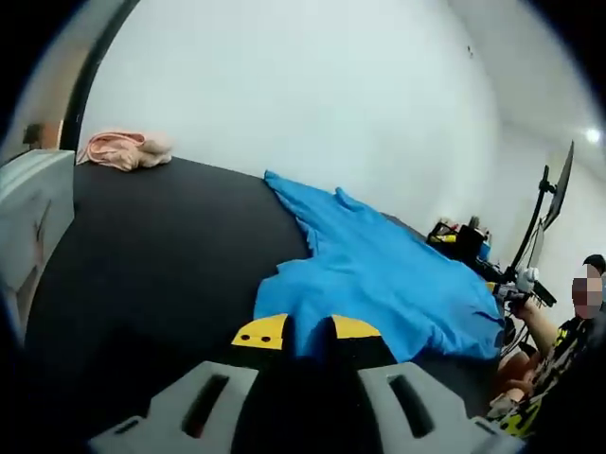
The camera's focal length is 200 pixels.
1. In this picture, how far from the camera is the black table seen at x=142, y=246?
12.4 centimeters
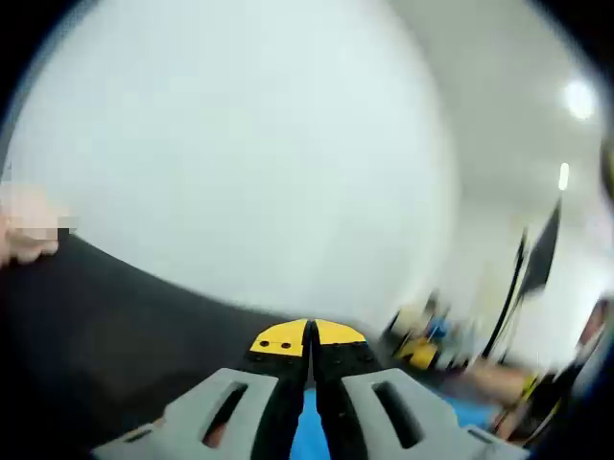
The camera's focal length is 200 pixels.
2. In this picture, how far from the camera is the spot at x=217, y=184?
36.8 centimeters
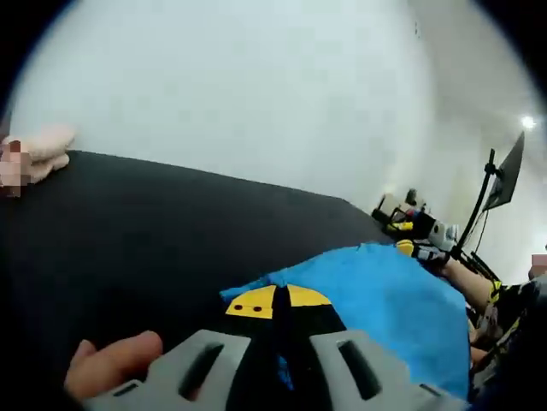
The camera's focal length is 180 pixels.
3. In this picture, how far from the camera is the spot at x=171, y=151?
35.4 centimeters
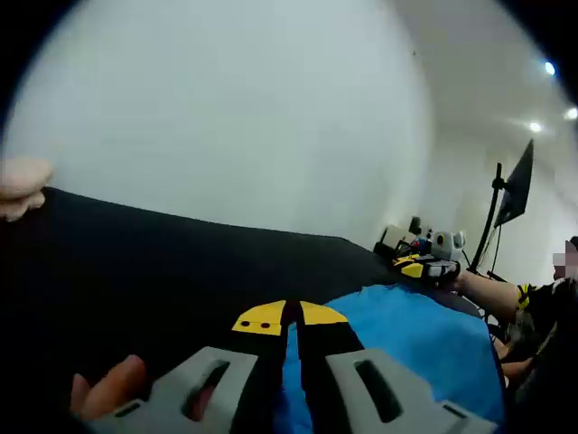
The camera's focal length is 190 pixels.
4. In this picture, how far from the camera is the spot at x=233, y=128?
37.7 centimeters
